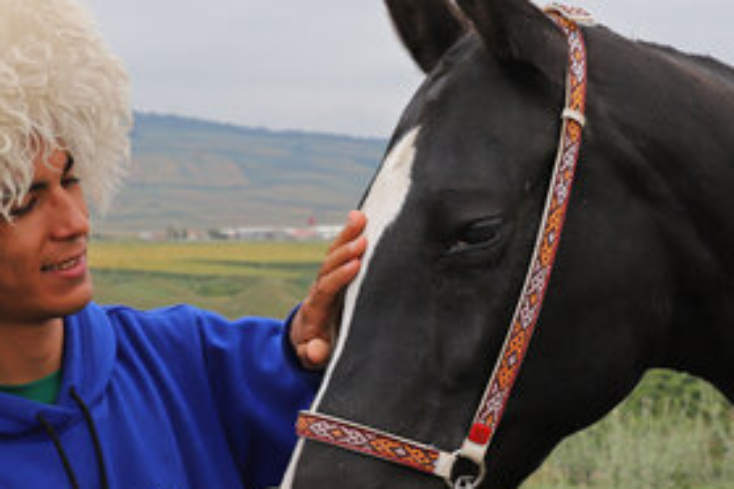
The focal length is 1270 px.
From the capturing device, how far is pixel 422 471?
206cm

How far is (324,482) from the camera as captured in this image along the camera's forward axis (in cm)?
204

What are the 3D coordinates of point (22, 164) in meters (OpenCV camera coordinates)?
(-0.59, -0.14, 2.24)

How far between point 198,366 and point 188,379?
1.5 inches

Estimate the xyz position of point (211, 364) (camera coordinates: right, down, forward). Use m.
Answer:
(-0.34, 0.26, 2.79)

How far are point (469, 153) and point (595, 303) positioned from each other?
1.12 ft

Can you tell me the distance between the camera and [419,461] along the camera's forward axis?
2045mm

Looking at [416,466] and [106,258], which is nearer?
[416,466]

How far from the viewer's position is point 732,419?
14.3m

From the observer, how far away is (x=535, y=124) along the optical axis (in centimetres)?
220

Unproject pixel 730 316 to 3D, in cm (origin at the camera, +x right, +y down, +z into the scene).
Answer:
(66, 13, 230)

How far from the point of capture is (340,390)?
210 cm

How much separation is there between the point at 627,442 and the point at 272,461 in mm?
10380

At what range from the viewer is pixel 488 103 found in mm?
2207

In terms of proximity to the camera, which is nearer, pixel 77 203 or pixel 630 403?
pixel 77 203

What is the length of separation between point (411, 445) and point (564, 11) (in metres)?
0.88

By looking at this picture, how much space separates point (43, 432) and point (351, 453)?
0.64 meters

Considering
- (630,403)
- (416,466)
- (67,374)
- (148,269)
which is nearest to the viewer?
(416,466)

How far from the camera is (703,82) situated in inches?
91.5

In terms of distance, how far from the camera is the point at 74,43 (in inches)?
94.6

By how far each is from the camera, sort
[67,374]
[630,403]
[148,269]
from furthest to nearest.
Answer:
[148,269], [630,403], [67,374]

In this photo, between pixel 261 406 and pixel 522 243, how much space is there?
0.81 metres

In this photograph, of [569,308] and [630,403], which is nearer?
[569,308]
